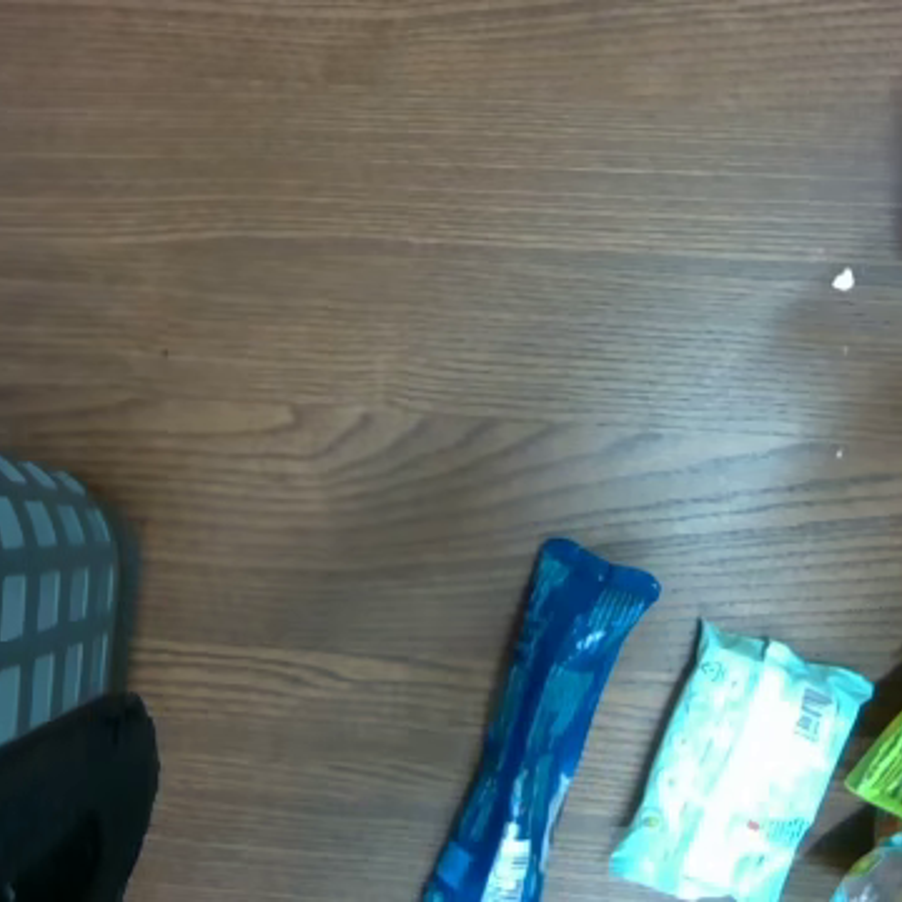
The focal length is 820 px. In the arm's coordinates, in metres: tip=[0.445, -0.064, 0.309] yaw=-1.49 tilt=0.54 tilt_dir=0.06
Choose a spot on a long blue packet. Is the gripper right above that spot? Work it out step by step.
Long blue packet: at (595, 597)
Spot straight below the gripper: (561, 578)
Gap right in the picture ≈ 0.015 m
Gap up in the picture ≈ -0.008 m
Picture right, in the arm's axes = (cos(yaw), sin(yaw)) = (cos(-1.49), sin(-1.49)) = (0.081, -0.997)
Picture up, in the arm's axes = (-sin(yaw), cos(yaw)) = (0.997, 0.081)
Move = gap right × picture right + gap up × picture up = 0.015 × (0.081, -0.997) + (-0.008) × (0.997, 0.081) = (-0.007, -0.016) m
Target = tip + move = (0.445, -0.064) + (-0.007, -0.016) = (0.438, -0.080) m
Length of the move = √((-0.007)² + (-0.016)²) = 0.017 m
Lined up (within 0.02 m)? 0.017 < 0.02, so yes
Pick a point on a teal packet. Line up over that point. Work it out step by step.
Teal packet: at (765, 712)
Spot straight below the gripper: (561, 578)
Gap right in the picture ≈ 0.093 m
Gap up in the picture ≈ -0.061 m
Picture right, in the arm's axes = (cos(yaw), sin(yaw)) = (cos(-1.49), sin(-1.49)) = (0.081, -0.997)
Picture up, in the arm's axes = (-sin(yaw), cos(yaw)) = (0.997, 0.081)
Move = gap right × picture right + gap up × picture up = 0.093 × (0.081, -0.997) + (-0.061) × (0.997, 0.081) = (-0.053, -0.098) m
Target = tip + move = (0.445, -0.064) + (-0.053, -0.098) = (0.392, -0.162) m
Length of the move = √((-0.053)² + (-0.098)²) = 0.111 m
Already lined up (within 0.02 m)? 0.111 ≥ 0.02, so no
